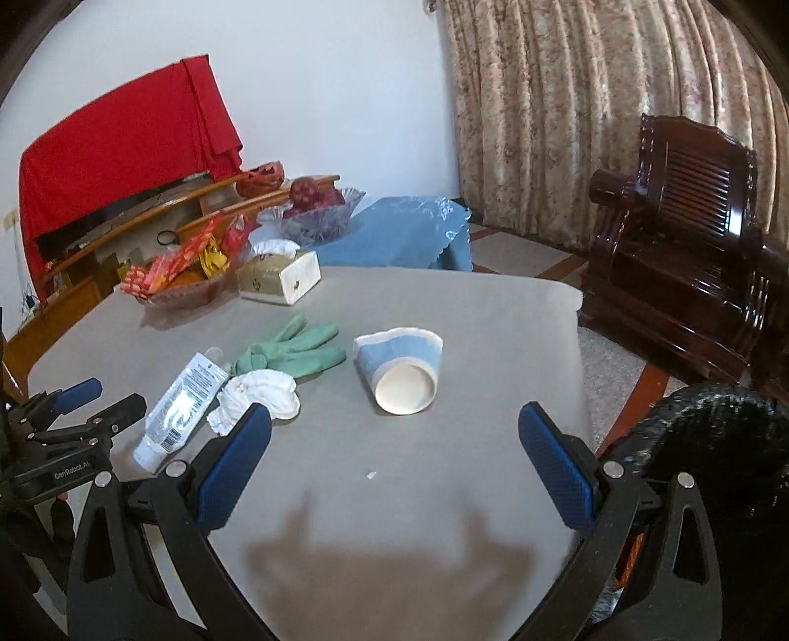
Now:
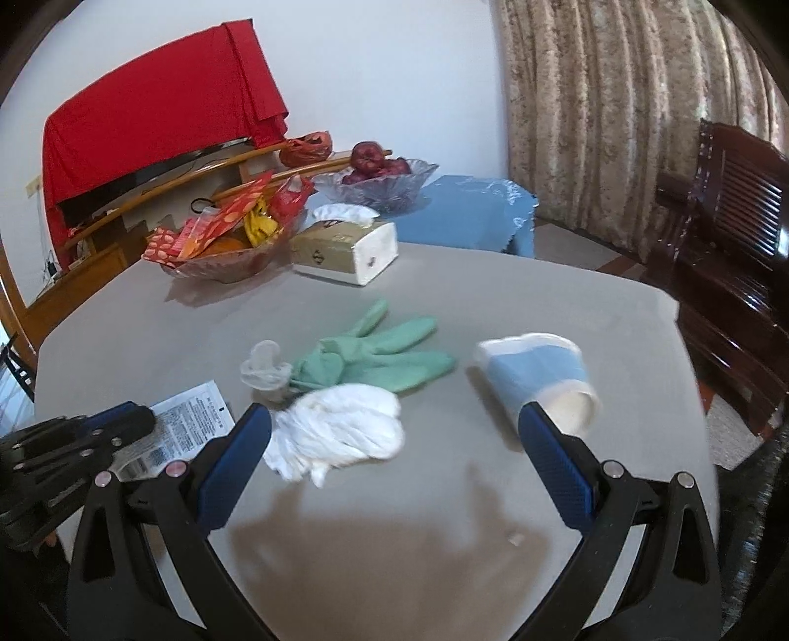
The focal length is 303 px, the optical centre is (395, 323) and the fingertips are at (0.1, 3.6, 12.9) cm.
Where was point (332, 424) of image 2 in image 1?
[249, 395]
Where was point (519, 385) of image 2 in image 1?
[371, 364]
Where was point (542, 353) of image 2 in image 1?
[397, 341]
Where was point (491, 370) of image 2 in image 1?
[359, 357]
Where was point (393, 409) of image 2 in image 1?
[290, 385]
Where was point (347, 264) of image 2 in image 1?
[277, 288]
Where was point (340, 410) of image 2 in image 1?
[253, 385]
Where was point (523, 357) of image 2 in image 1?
[382, 345]
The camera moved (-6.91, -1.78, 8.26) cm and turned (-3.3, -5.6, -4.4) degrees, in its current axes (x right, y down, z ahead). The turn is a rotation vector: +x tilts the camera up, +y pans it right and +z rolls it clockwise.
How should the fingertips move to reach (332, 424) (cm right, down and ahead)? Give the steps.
Match in image 1: (249, 395)
Lens distortion: large, but it has little effect on this depth
Corrected for the turn = (249, 395) rotated by (3.3, 5.6, 4.4) degrees = (281, 365)
Shift in y = 365 - 424 = -59 px
Pixels from centre = 365 - 323 = 42 px
Depth = (focal length * move down - pixels from centre * move ahead) / shift = (303 * (-1.78) - 42 * 8.26) / (-59) = (-539.34 - 346.92) / (-59) = -886.26 / (-59) = 15.0 cm
Right of the camera: about -3.3 cm
Down from the camera: about 5.3 cm
From the fingertips = (right, down, depth) - fingertips = (-3.3, 5.3, 15.0) - (0.1, 3.6, 12.9) = (-3.4, 1.7, 2.1) cm
Would closing now pinch that exact spot? no
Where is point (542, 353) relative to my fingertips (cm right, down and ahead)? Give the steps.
Match in image 1: (397, 341)
Lens distortion: too large to triangulate
Depth by eye: about 17.9 cm
Right of the camera: about 9.5 cm
Down from the camera: about 1.9 cm
From the fingertips = (right, down, depth) - fingertips = (9.5, 1.9, 17.9) - (0.1, 3.6, 12.9) = (9.4, -1.7, 5.0) cm
Would closing now pinch that exact spot? no
